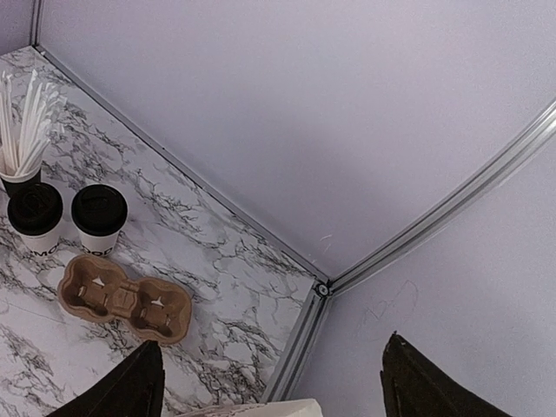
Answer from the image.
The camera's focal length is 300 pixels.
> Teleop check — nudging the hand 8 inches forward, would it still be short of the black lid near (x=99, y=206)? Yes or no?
yes
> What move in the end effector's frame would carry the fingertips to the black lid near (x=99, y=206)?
Move the gripper 251 millimeters left, 84 millimeters down and 293 millimeters forward.
